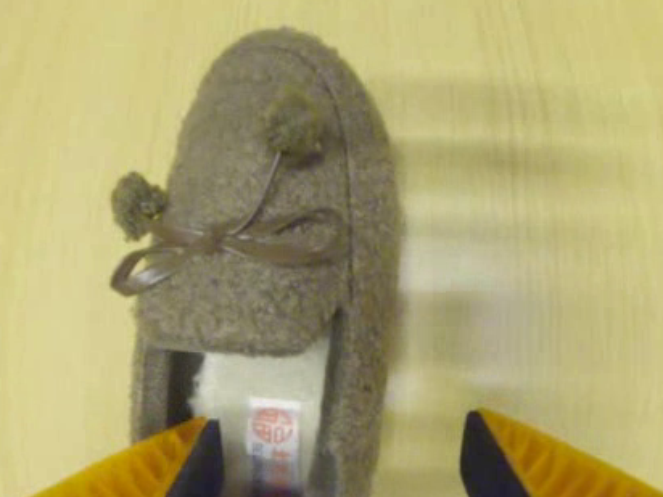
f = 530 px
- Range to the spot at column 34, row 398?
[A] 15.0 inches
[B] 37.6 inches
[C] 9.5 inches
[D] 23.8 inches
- [C]
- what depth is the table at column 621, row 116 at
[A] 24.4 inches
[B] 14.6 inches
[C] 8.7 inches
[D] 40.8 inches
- [C]
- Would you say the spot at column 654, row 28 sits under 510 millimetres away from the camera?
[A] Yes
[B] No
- [A]
